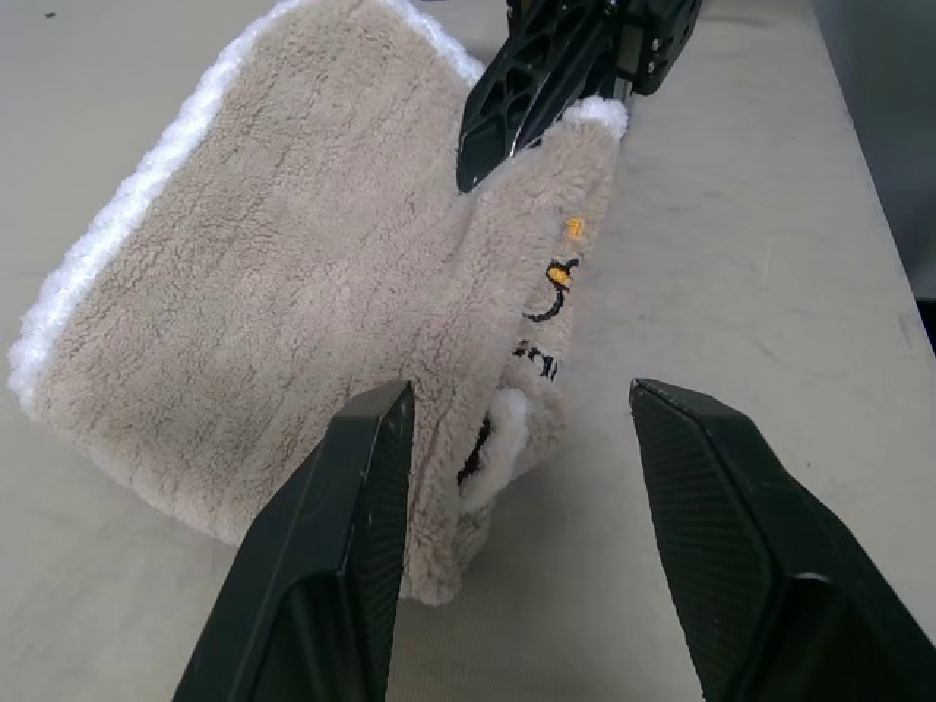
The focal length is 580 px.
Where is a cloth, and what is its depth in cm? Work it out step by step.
Position in the image: (290, 256)
Edges: (126, 180), (555, 387)
Span in the image = √((555 - 126)² + (387 - 180)²) = 476 px
True span ≈ 11.8 cm
Depth = focal length · true span / span in the image = 580 · 11.8 / 476 = 14.4 cm
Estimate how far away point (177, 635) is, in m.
0.123
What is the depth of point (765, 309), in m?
0.172
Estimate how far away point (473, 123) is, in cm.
16.4
